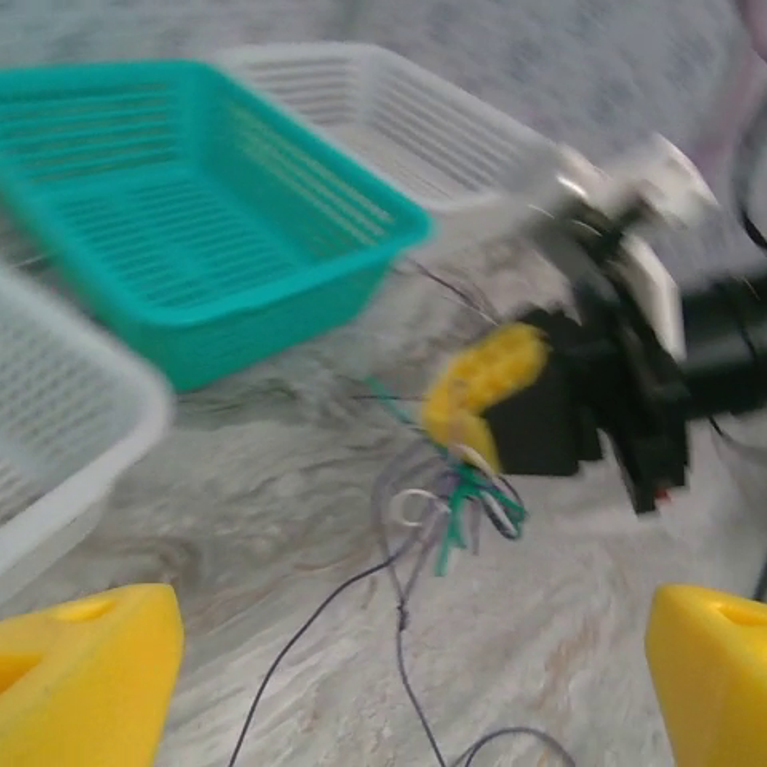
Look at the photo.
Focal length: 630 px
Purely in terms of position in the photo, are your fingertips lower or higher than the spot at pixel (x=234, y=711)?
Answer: higher
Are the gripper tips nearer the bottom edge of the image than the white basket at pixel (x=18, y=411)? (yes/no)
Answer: yes
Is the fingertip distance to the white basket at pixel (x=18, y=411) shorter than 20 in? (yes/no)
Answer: yes
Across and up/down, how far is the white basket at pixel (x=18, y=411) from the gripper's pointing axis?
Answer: 9.2 in to the left; 4.0 in down
